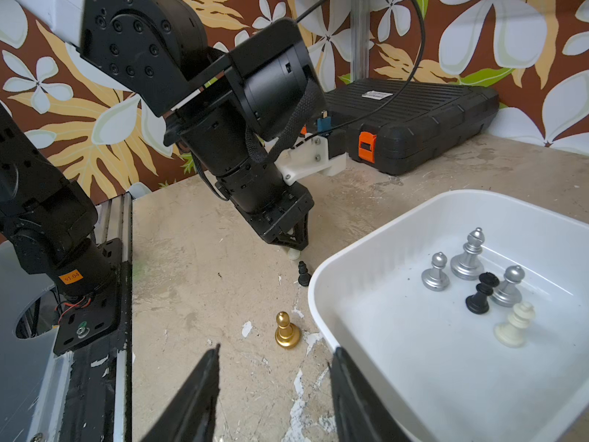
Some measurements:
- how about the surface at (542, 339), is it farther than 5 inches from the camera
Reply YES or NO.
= YES
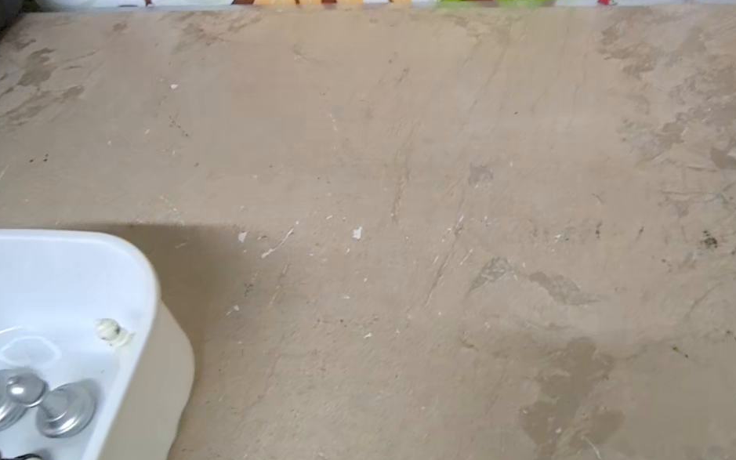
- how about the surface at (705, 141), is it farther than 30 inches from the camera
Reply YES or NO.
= NO
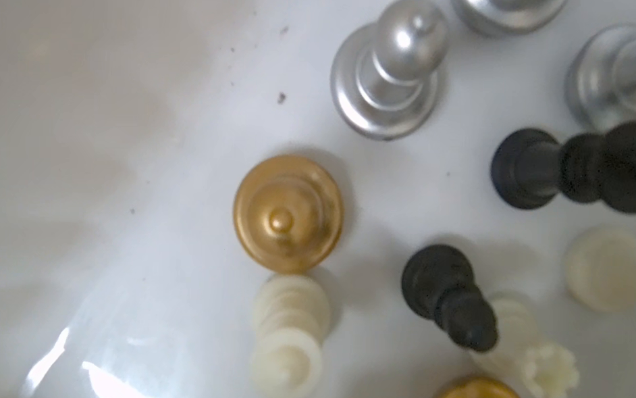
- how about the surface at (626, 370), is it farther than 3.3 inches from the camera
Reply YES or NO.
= YES
